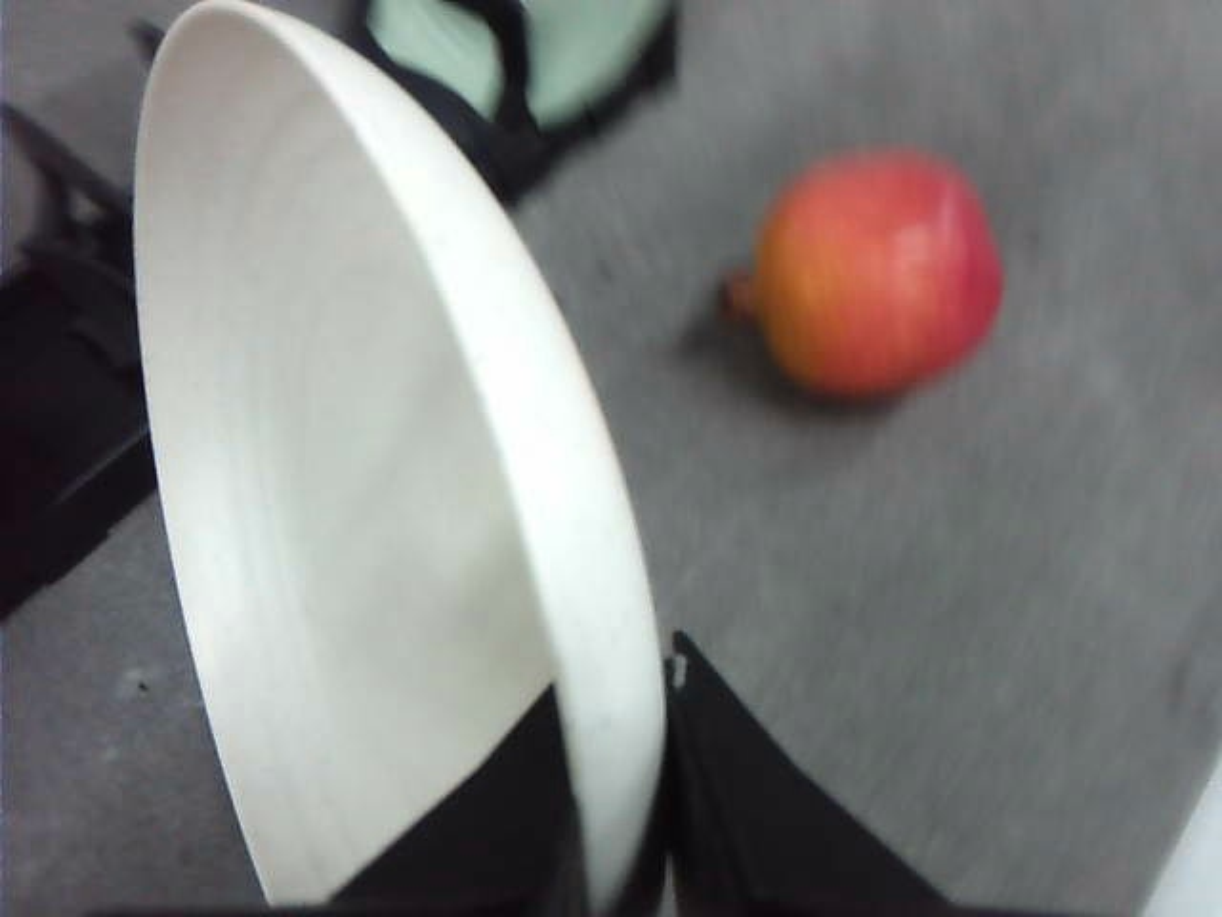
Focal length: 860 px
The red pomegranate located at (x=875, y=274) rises 7.1 cm from the table.
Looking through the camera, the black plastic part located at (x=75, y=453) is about 28.9 cm away.
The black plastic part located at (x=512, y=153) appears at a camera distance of 35.3 cm.
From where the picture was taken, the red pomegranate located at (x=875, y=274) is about 25.8 cm away.
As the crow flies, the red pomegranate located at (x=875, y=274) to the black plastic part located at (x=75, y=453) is 26.4 cm.
